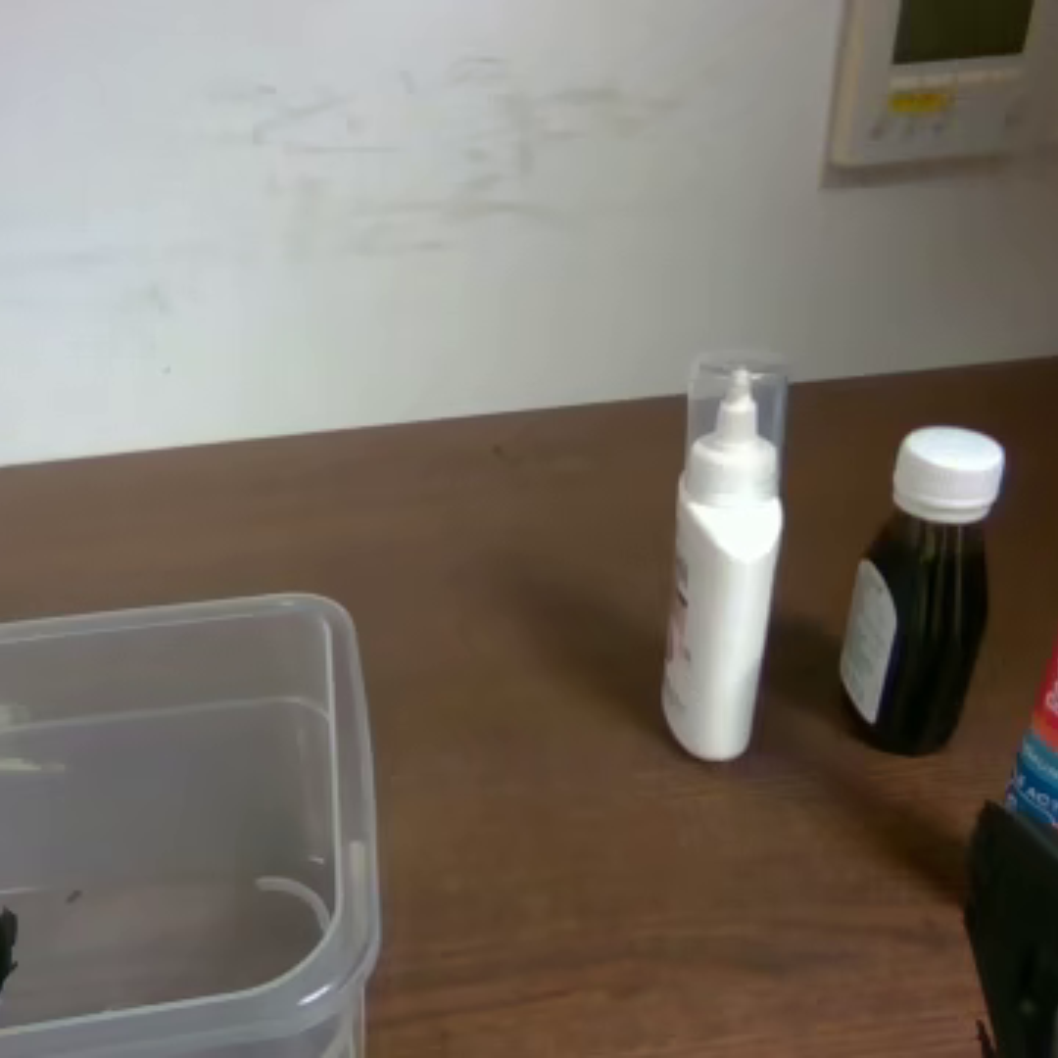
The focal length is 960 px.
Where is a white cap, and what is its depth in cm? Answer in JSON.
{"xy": [947, 480], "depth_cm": 29.3}
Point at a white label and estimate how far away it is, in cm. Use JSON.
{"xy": [874, 615], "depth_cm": 32.5}
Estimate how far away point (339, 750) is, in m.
0.22
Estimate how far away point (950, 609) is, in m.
0.31
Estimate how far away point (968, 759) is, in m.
0.33
